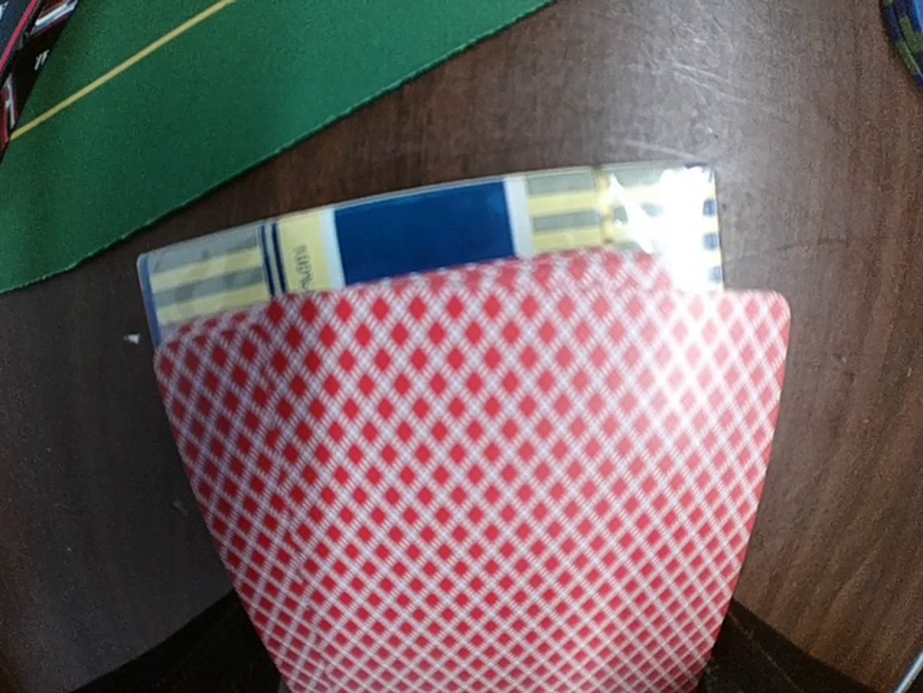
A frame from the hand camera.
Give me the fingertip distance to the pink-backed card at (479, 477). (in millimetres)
56
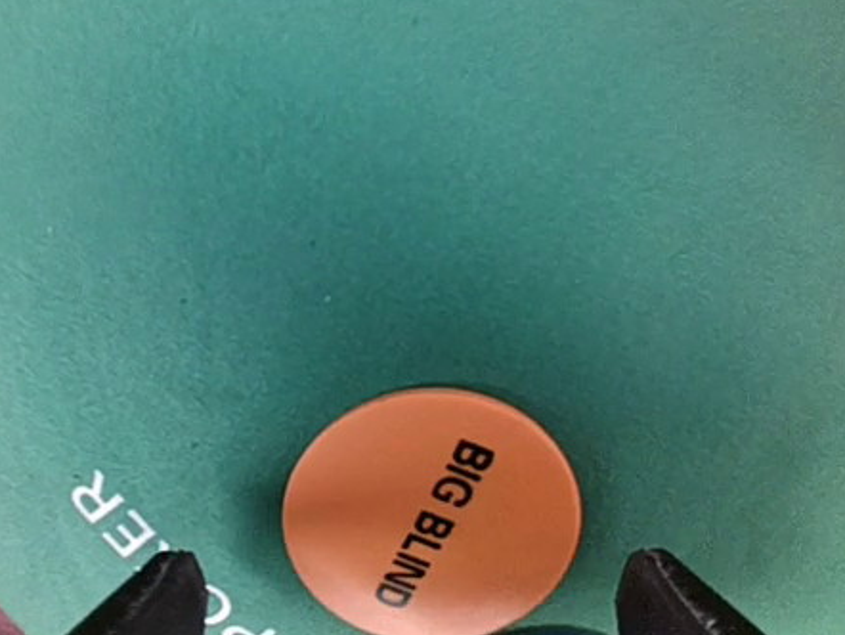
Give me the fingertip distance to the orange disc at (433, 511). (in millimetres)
14
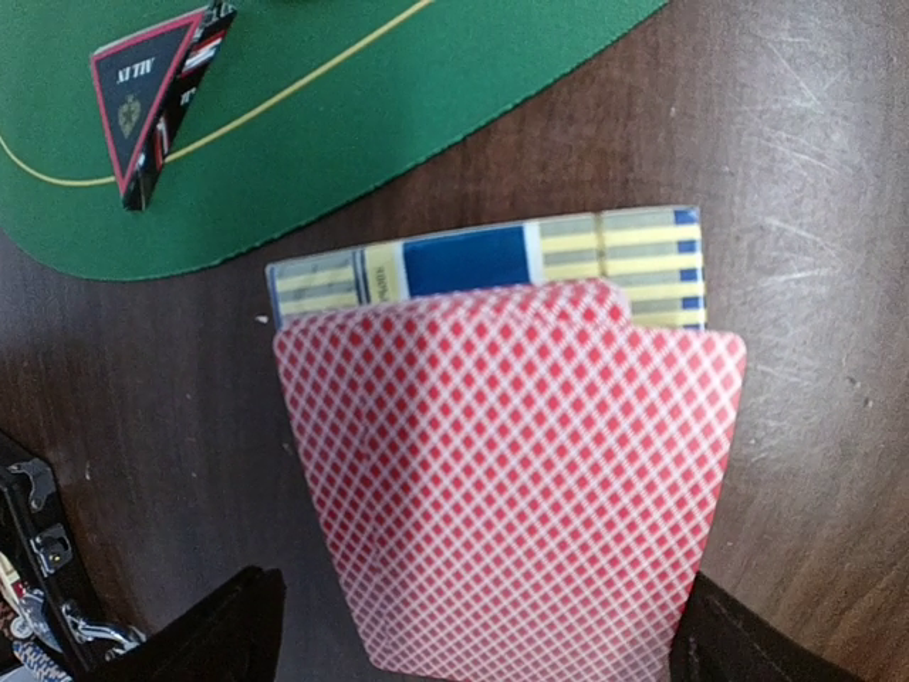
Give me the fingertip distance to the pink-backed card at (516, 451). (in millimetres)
41
